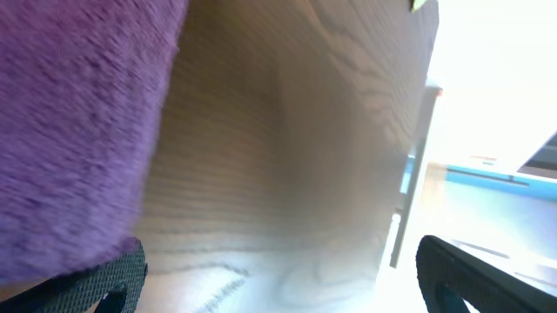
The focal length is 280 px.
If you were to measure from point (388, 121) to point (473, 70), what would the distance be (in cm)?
57.3

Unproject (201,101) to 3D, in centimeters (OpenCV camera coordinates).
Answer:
(-3.5, -2.6, 13.5)

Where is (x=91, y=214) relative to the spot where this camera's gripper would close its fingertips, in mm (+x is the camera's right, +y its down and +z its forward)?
(-67, -13, 7)

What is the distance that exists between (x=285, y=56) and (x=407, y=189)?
33.47 inches

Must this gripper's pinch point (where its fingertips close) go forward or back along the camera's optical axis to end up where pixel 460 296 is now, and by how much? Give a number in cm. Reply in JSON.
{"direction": "back", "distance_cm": 2.0}

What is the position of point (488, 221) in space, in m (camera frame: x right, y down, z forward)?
(1.755, 0.547, 2.306)

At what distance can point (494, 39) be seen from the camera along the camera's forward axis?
0.665 metres

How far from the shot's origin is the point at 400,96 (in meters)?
0.475

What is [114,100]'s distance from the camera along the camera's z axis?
0.101 metres

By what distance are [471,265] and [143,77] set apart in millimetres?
122

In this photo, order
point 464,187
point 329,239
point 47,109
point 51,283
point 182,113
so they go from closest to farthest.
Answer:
point 51,283
point 47,109
point 182,113
point 329,239
point 464,187

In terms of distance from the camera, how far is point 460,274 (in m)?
0.073

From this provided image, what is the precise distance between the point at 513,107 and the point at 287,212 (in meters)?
1.093

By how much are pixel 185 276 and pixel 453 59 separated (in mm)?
892

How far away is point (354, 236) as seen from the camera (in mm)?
403

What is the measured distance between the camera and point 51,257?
9.3cm

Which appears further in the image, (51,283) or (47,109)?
(47,109)

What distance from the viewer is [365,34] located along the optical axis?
291 mm

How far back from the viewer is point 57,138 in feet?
0.290

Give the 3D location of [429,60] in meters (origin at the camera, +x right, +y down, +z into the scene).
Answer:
(0.353, -0.217, 0.644)

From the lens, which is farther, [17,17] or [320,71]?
[320,71]

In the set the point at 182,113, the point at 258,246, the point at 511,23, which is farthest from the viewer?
the point at 511,23

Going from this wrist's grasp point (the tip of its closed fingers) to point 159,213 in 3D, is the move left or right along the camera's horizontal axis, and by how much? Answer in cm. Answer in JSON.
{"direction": "left", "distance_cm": 5.2}

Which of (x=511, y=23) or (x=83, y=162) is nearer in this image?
(x=83, y=162)

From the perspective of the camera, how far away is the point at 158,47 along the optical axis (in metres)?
0.112

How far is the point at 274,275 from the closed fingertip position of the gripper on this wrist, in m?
0.146

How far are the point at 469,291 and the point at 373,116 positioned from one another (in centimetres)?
32.0
